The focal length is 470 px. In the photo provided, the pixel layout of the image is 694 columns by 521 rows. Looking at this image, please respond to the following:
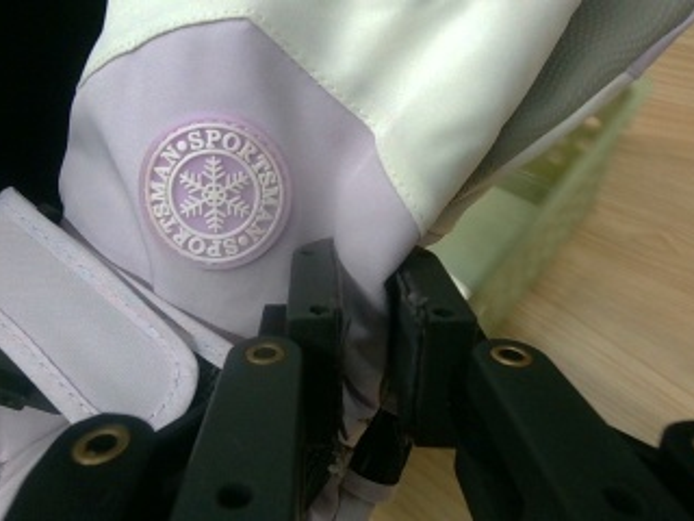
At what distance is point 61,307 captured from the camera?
3.57 inches

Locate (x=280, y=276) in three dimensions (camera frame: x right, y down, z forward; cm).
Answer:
(-1.4, 0.4, 10.1)

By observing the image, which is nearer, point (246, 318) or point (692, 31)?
point (246, 318)

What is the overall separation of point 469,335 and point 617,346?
0.663 ft

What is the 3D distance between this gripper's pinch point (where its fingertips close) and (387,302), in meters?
0.018

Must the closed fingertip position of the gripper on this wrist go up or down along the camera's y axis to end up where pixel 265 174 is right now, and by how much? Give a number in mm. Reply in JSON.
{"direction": "up", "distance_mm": 23}

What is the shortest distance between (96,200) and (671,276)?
27.2cm

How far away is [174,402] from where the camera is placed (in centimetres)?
8.8

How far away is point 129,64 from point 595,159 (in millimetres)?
194

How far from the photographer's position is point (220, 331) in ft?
0.333

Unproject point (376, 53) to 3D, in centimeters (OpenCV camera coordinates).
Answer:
(0.5, -3.9, 8.8)

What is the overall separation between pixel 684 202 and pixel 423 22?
0.839 ft

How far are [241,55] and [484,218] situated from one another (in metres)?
0.238

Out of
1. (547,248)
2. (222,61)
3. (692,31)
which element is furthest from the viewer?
(692,31)

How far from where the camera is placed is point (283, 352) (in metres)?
0.070

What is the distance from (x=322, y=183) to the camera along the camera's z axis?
0.315 ft

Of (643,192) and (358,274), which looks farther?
(643,192)

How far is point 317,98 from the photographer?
0.297ft

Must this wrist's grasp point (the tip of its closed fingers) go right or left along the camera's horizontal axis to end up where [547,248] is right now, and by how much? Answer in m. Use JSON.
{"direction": "right", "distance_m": 0.102}

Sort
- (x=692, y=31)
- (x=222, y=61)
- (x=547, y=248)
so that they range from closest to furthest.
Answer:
(x=222, y=61), (x=547, y=248), (x=692, y=31)

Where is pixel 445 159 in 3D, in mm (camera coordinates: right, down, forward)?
(18, -19, 88)

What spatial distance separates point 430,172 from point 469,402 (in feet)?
0.135

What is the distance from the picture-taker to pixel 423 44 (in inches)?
3.43

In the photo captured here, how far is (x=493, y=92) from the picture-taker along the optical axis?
8.4 centimetres

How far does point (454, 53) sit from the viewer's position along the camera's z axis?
8.5 cm

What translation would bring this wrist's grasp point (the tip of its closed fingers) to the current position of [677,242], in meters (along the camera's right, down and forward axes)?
(0.175, -0.016, 0.150)

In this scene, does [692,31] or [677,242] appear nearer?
[677,242]
